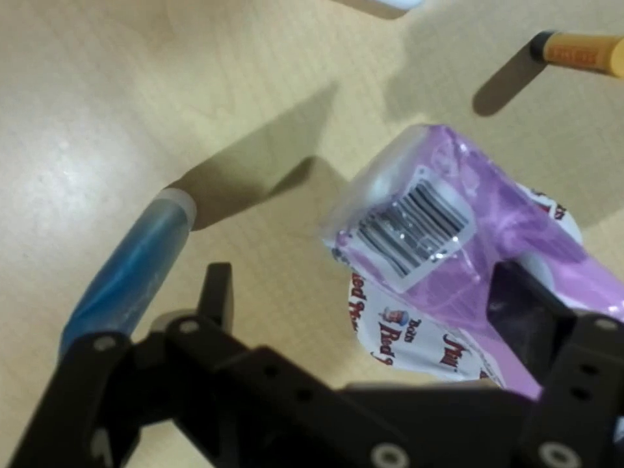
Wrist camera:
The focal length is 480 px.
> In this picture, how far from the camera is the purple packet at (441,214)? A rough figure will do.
The estimated depth of the purple packet at (441,214) from the camera is 16 centimetres.
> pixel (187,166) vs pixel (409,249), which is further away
Between pixel (187,166) and pixel (409,249), the greater distance from the camera belongs to pixel (187,166).
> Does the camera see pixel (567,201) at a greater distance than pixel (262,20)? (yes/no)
yes
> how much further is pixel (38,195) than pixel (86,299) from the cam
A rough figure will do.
The difference in camera distance, pixel (38,195) minus pixel (86,299), is 12 centimetres.
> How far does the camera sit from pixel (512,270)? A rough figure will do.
The depth of pixel (512,270) is 15 centimetres.
